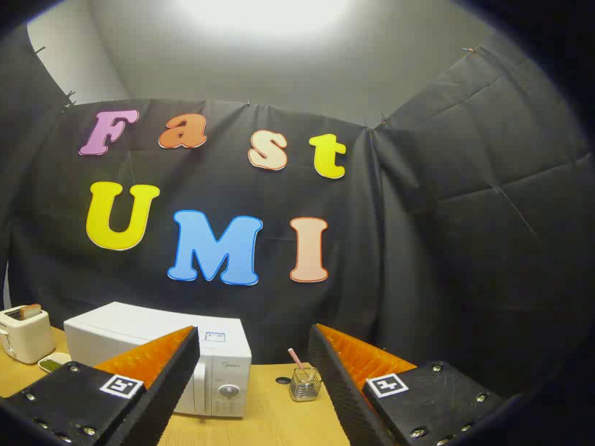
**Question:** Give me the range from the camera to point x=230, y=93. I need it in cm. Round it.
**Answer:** I'd estimate 186 cm.

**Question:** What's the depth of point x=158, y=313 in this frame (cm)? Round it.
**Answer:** The depth is 51 cm.

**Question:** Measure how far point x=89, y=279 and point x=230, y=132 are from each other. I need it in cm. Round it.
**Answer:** Close to 95 cm.

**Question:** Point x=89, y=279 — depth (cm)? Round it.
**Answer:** The depth is 62 cm.

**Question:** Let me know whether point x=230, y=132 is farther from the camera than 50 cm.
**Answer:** Yes

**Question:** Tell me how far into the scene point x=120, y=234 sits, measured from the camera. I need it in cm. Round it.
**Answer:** Around 73 cm.

